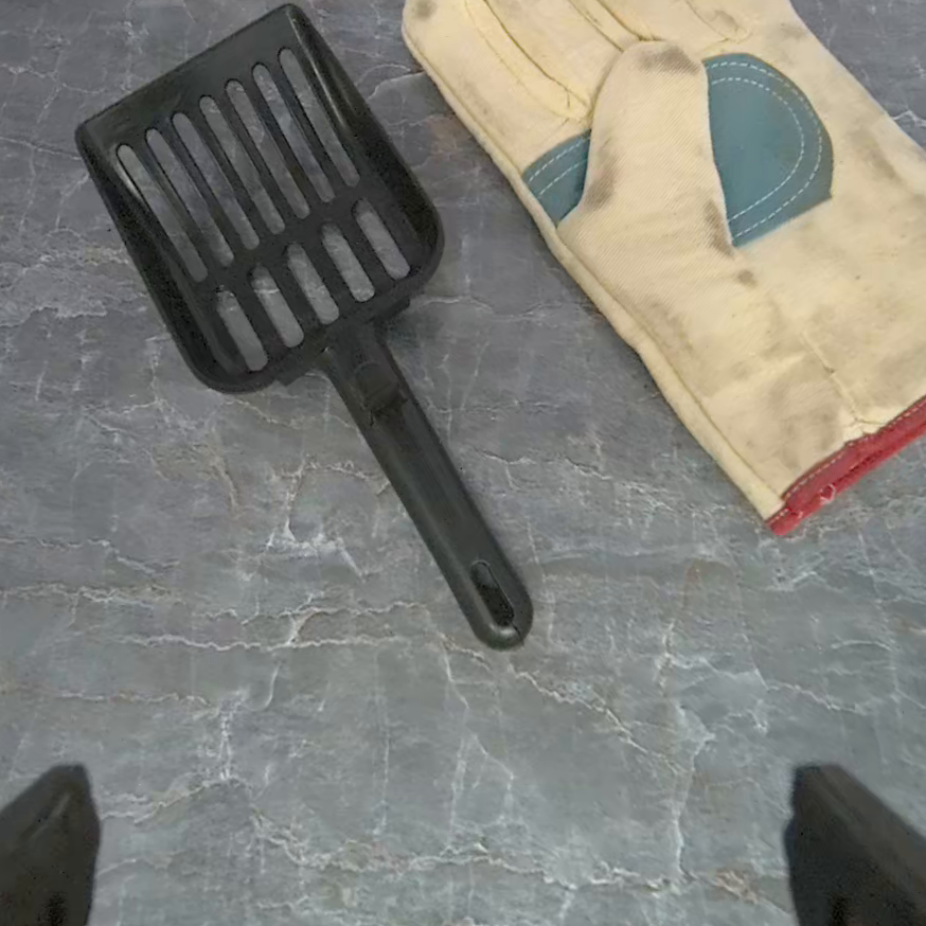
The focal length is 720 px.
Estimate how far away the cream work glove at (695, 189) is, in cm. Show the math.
Physical span ≈ 13.6 cm
Opposite edges: (581, 283), (843, 69)
Apparent span = √((843 − 581)² + (283 − 69)²) = 338 px
Depth = focal length × physical span ÷ apparent span = 720 × 13.6 ÷ 338 = 29.0 cm
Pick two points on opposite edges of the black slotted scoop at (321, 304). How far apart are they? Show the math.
Physical span ≈ 22.7 cm
Opposite edges: (180, 64), (520, 642)
Apparent span = √((520 − 180)² + (642 − 64)²) = 671 px
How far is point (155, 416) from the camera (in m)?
0.27
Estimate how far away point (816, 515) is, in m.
0.25
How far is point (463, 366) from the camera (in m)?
0.27
